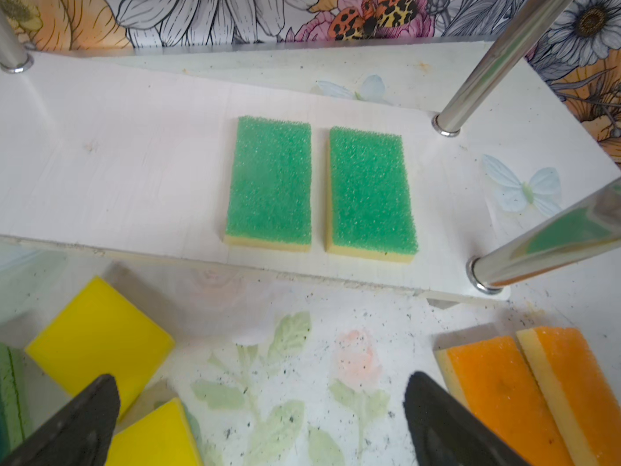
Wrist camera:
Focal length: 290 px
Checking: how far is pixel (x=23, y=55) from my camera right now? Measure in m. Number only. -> 0.253
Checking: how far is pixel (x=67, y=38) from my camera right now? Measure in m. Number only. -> 0.375
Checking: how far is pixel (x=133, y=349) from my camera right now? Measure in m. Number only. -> 0.212
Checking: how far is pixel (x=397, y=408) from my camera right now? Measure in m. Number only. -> 0.274
